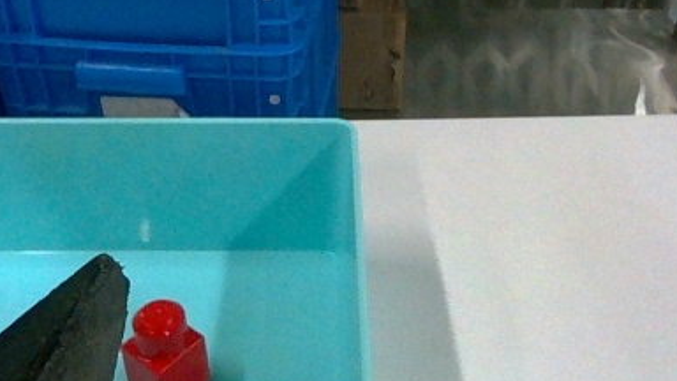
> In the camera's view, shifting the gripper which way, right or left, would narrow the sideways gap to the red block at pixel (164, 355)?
left
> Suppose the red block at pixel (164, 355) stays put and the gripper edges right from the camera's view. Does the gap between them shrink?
no
